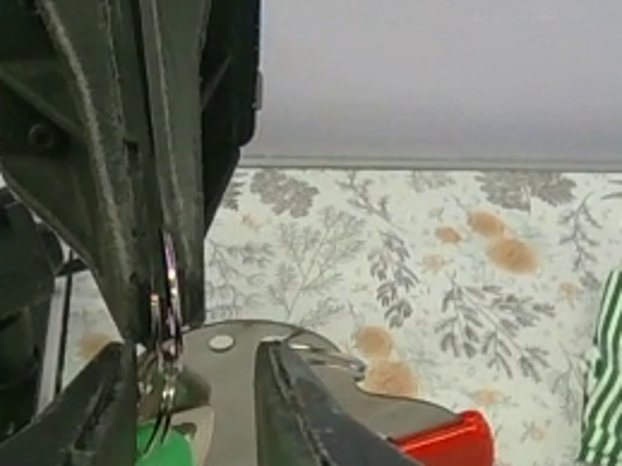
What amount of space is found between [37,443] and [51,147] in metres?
0.108

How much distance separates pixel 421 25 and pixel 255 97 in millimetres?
650

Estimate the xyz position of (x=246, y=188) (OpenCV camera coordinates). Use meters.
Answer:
(-0.058, -0.038, 0.819)

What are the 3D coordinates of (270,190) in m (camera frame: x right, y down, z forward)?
(-0.037, -0.036, 0.819)

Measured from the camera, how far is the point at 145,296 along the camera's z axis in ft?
0.491

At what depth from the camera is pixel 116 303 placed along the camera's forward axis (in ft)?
0.494

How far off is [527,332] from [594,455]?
118mm

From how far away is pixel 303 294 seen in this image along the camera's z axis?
0.732 m

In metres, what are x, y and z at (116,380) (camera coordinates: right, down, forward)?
(-0.026, 0.020, 0.123)

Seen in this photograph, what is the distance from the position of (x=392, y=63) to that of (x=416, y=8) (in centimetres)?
5.7

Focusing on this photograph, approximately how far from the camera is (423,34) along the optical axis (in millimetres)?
854

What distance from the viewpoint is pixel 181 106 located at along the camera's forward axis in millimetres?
158

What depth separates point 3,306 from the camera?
21.67 inches

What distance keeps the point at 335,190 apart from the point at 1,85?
642 mm

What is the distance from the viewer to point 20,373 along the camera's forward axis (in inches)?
24.31

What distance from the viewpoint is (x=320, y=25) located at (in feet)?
2.743

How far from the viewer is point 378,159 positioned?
90.8 centimetres
